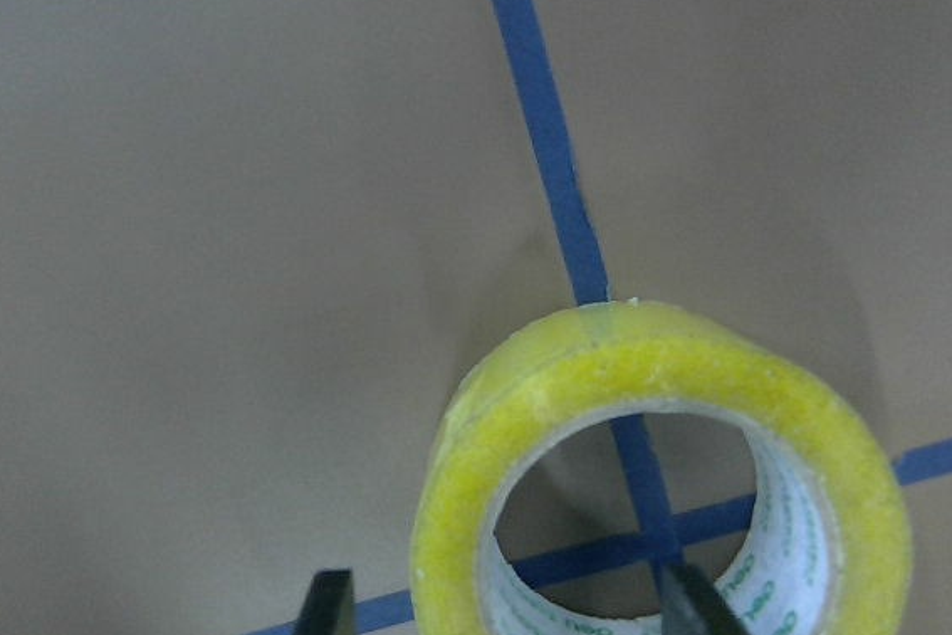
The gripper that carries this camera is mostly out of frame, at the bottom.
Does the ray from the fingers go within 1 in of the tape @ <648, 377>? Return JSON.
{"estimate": false}

